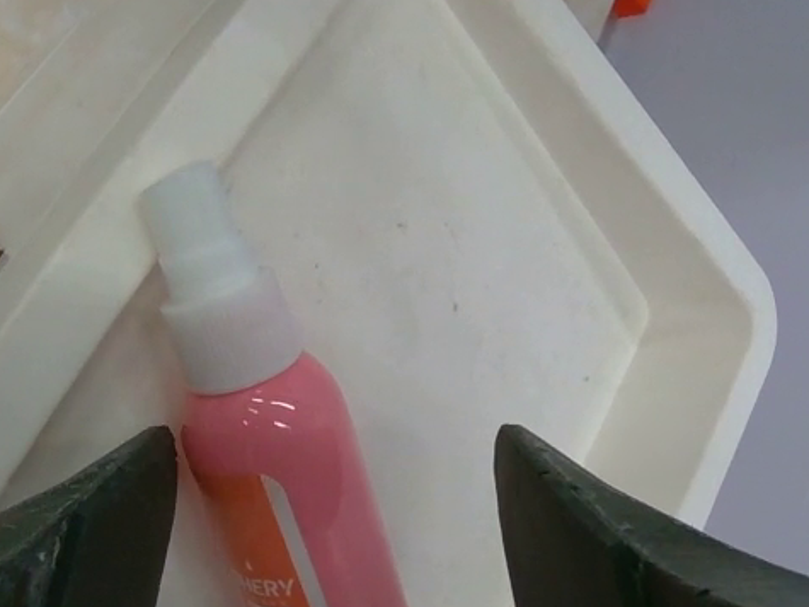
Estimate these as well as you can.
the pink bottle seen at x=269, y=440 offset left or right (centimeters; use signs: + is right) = -1.1
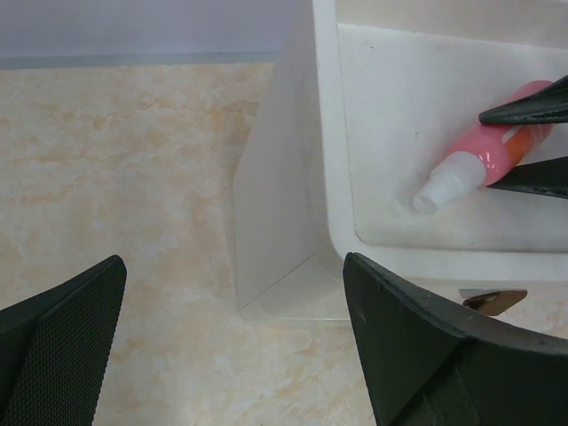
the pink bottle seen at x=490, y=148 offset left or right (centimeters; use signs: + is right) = 13.8
